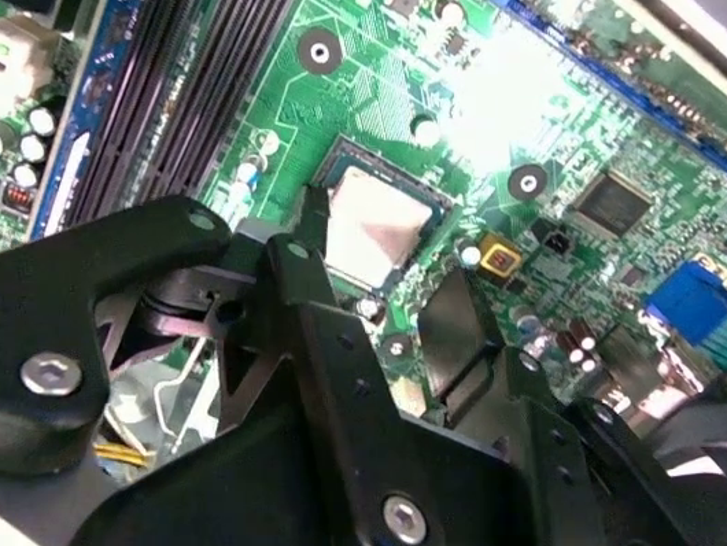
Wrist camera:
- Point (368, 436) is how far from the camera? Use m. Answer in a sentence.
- In camera coordinates, point (368, 436) has a depth of 0.073 m.
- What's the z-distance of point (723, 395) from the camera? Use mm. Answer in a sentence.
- Point (723, 395) lies at roughly 146 mm from the camera.
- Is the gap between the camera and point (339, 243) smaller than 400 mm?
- Yep.
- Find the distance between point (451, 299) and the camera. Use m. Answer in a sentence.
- The estimated depth of point (451, 299) from the camera is 0.151 m.
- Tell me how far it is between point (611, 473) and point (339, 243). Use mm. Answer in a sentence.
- Taking depth into account, point (611, 473) and point (339, 243) are 100 mm apart.
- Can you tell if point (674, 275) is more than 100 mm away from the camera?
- Yep.
